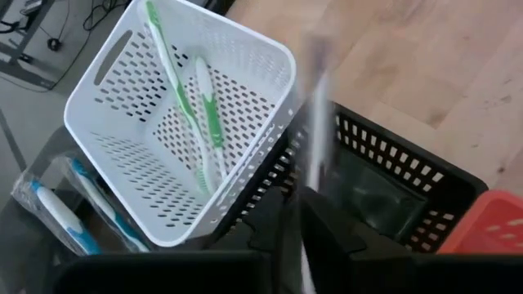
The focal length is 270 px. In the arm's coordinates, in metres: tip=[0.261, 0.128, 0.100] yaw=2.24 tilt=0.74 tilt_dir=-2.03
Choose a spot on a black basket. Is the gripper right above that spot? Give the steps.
Black basket: pixel (413, 167)
Where the gripper would land: (327, 212)
Gap right in the picture: about 0.059 m
Gap up in the picture: about 0.023 m
Picture right, in the arm's axes = (cos(yaw), sin(yaw)) = (cos(2.24), sin(2.24)) = (-0.620, 0.784)
Picture up, in the arm's axes = (-sin(yaw), cos(yaw)) = (-0.784, -0.620)
Move = gap right * picture right + gap up * picture up = 0.059 * (-0.620, 0.784) + 0.023 * (-0.784, -0.620) = (-0.055, 0.032) m
New position = tip + move = (0.261, 0.128) + (-0.055, 0.032) = (0.206, 0.160) m
Length of the move = sqrt((-0.055)^2 + 0.032^2) = 0.064 m
Lined up (within 0.02 m)? 0.064 >= 0.02, so no
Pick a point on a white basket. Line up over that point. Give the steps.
White basket: pixel (126, 122)
Where the gripper would land: (327, 212)
Gap right in the picture: about -0.206 m
Gap up in the picture: about 0.101 m
Picture right, in the arm's axes = (cos(yaw), sin(yaw)) = (cos(2.24), sin(2.24)) = (-0.620, 0.784)
Picture up, in the arm's axes = (-sin(yaw), cos(yaw)) = (-0.784, -0.620)
Move = gap right * picture right + gap up * picture up = -0.206 * (-0.620, 0.784) + 0.101 * (-0.784, -0.620) = (0.049, -0.224) m
New position = tip + move = (0.261, 0.128) + (0.049, -0.224) = (0.310, -0.096) m
Length of the move = sqrt(0.049^2 + (-0.224)^2) = 0.229 m
Lined up before moving (within 0.02 m)? 0.229 >= 0.02, so no
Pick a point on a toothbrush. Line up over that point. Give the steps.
Toothbrush: pixel (93, 191)
Where the gripper would land: (327, 212)
Gap right in the picture: about -0.218 m
Gap up in the picture: about 0.024 m
Picture right, in the arm's axes = (cos(yaw), sin(yaw)) = (cos(2.24), sin(2.24)) = (-0.620, 0.784)
Picture up, in the arm's axes = (-sin(yaw), cos(yaw)) = (-0.784, -0.620)
Move = gap right * picture right + gap up * picture up = -0.218 * (-0.620, 0.784) + 0.024 * (-0.784, -0.620) = (0.116, -0.186) m
New position = tip + move = (0.261, 0.128) + (0.116, -0.186) = (0.377, -0.058) m
Length of the move = sqrt(0.116^2 + (-0.186)^2) = 0.219 m
Lined up before moving (within 0.02 m)? 0.219 >= 0.02, so no
